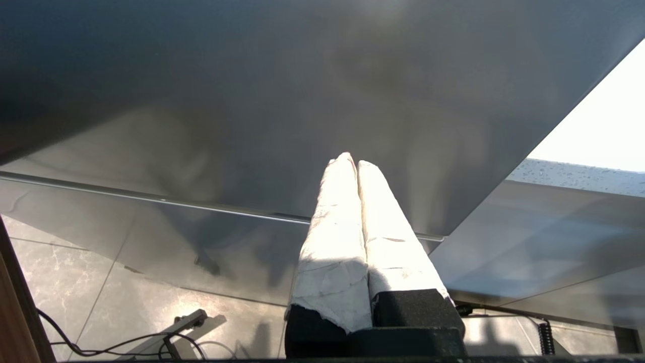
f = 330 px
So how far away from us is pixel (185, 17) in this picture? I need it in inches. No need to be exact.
approximately 6 in
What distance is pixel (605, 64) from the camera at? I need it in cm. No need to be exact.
approximately 15 cm
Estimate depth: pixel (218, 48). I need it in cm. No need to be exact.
approximately 18 cm
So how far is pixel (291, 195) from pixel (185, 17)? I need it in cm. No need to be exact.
approximately 17 cm
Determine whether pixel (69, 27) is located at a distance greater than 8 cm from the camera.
yes
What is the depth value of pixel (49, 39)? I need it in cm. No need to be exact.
approximately 19 cm
